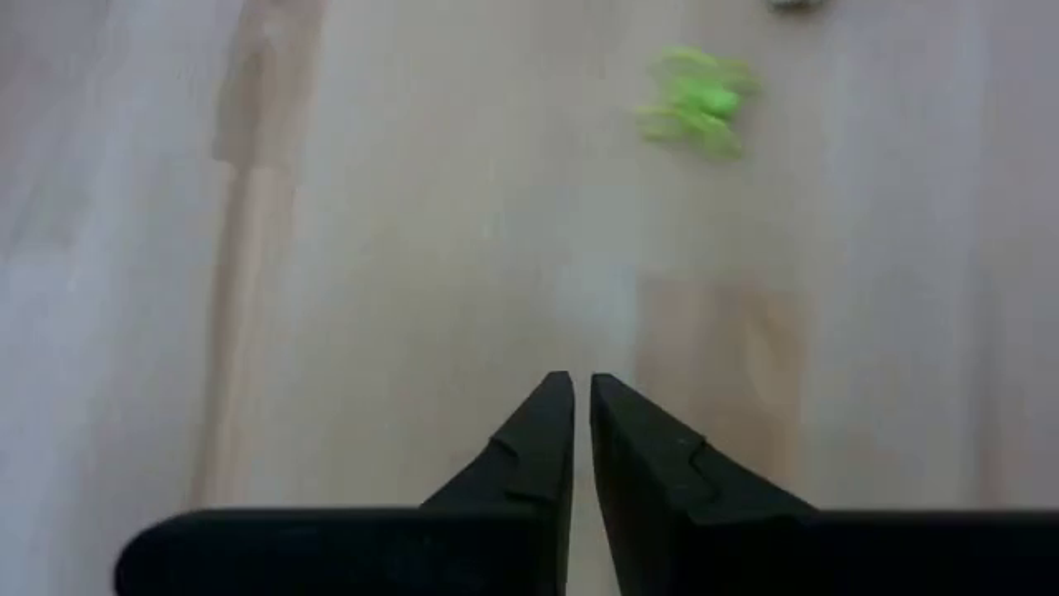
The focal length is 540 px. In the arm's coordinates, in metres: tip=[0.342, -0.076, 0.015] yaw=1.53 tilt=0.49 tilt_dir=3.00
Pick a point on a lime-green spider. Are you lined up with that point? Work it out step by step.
Lime-green spider: pixel (695, 103)
Going straight down, the gripper lands at: (572, 393)
Error right in the image ~ 0.032 m
Error up in the image ~ 0.072 m
Image right, in the arm's axes = (cos(yaw), sin(yaw)) = (cos(1.53), sin(1.53)) = (0.041, 0.999)
Image up, in the arm's axes = (-sin(yaw), cos(yaw)) = (-0.999, 0.041)
Move = error right * image right + error up * image up = 0.032 * (0.041, 0.999) + 0.072 * (-0.999, 0.041) = (-0.071, 0.035) m
Target = tip + move = (0.342, -0.076) + (-0.071, 0.035) = (0.271, -0.041) m
Length of the move = sqrt((-0.071)**2 + 0.035**2) = 0.079 m
Lined up (within 0.02 m)? 0.079 >= 0.02, so no
